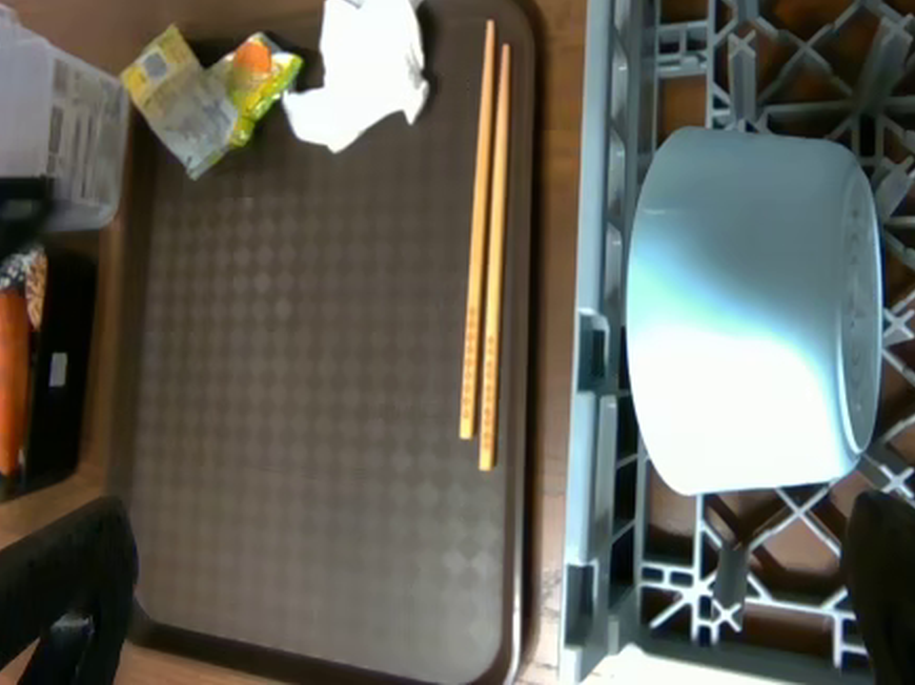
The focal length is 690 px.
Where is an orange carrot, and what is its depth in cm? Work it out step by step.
Location: (5, 305)
Endpoints: (6, 291), (6, 475)
Size in pixels = 475 - 291 = 184 px
Physical size ≈ 13.2 cm
Distance = focal length × physical size / size in pixels = 690 × 13.2 / 184 = 49.5 cm
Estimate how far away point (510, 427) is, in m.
0.369
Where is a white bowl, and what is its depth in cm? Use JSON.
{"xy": [751, 320], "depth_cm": 16.7}
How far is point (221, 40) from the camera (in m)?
0.469
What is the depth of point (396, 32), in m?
0.394
